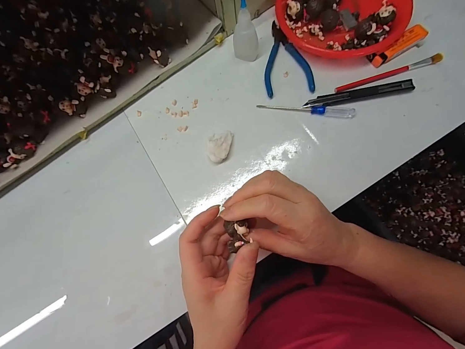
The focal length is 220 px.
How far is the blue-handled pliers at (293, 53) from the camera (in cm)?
31.5
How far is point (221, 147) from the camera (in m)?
0.29
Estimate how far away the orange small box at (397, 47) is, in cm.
30.9
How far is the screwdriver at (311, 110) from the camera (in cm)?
29.4
